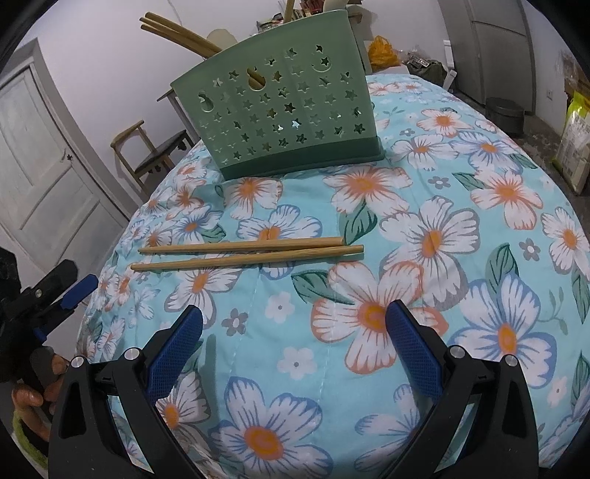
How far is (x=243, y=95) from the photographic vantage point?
172 millimetres

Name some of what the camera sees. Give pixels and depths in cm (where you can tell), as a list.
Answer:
- floral tablecloth [442, 228]: 11.8 cm
- green perforated utensil holder [284, 110]: 17.8 cm
- wooden chair [161, 153]: 116.5 cm
- white door [40, 158]

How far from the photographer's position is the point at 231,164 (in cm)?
23.8

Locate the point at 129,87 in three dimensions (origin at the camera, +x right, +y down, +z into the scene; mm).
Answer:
(-1307, -1262, 1134)

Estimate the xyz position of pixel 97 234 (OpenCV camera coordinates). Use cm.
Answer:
(-150.3, -6.9, 127.7)

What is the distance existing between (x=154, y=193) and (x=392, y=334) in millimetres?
438

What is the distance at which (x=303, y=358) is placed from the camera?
0.10 metres

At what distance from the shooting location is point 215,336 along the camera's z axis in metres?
0.12

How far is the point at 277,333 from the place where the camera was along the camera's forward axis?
0.373ft

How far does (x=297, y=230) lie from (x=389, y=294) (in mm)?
78

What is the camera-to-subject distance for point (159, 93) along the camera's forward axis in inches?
55.75

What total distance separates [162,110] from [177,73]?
51.8 cm

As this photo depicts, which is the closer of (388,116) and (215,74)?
(215,74)

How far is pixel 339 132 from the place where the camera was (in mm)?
185

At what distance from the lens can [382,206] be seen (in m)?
0.15

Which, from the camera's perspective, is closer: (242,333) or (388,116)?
(242,333)

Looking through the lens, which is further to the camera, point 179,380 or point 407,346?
point 179,380

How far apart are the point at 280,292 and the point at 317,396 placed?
0.06 m
